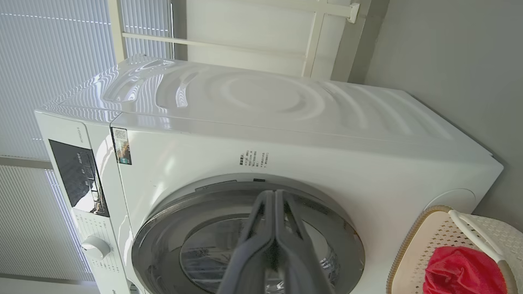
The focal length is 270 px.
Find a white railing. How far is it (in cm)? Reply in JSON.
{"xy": [318, 6], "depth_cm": 98.9}
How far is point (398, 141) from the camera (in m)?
0.458
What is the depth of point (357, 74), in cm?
106.2
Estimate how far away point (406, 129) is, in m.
0.505
